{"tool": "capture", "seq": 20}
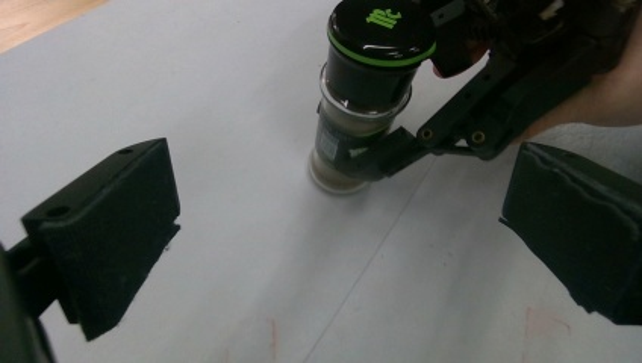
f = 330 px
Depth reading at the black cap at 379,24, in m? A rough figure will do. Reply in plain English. Depth: 0.12 metres.
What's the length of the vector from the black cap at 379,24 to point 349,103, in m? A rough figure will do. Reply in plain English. About 0.03 metres, straight-line.
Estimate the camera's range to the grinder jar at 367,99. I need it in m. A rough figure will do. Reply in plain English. About 0.13 metres from the camera.
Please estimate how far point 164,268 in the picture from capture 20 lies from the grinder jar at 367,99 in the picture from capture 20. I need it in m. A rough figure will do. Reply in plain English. Best guess: 0.14 metres.
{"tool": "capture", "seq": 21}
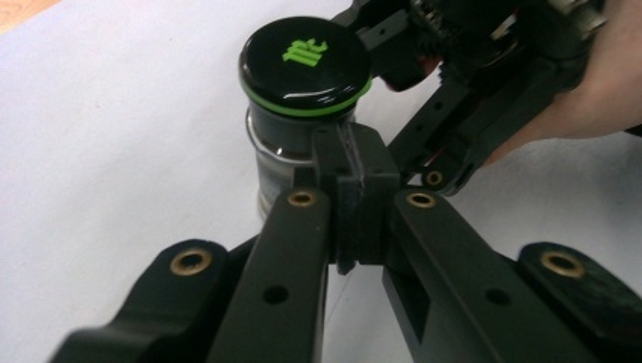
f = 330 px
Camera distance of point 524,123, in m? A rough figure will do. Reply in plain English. It's roughly 0.11 metres from the lens.
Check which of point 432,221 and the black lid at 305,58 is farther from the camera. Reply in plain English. That's the black lid at 305,58.
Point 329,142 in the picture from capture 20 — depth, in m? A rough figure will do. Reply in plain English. Roughly 0.17 metres.
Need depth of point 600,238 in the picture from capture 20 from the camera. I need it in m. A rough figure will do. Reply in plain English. Somewhere near 0.06 metres.
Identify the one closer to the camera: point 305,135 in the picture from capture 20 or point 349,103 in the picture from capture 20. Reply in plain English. Going with point 349,103 in the picture from capture 20.
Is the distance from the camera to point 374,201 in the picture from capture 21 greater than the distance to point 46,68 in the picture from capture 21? no
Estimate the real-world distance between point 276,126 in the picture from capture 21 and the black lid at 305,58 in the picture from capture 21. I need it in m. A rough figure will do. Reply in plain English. Roughly 0.02 metres.
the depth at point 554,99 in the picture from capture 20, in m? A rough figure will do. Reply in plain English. It's about 0.13 metres away.
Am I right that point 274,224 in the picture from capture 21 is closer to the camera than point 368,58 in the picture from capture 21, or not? yes
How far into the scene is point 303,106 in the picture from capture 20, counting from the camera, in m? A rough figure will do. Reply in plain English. Approximately 0.24 metres.
